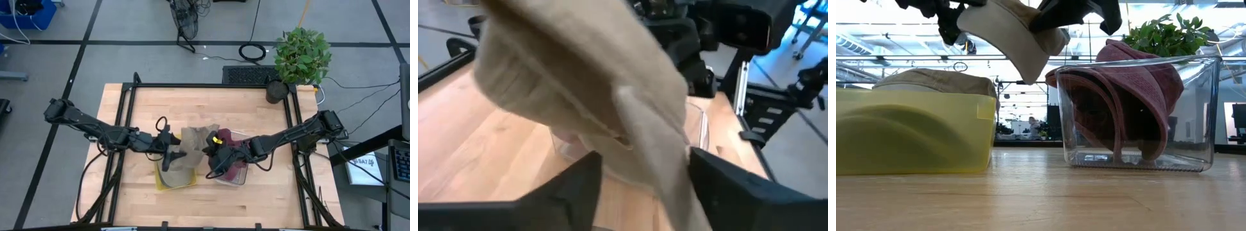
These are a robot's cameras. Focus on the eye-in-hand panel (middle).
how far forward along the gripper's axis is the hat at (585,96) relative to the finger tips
6 mm
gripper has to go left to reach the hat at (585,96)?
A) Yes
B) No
A)
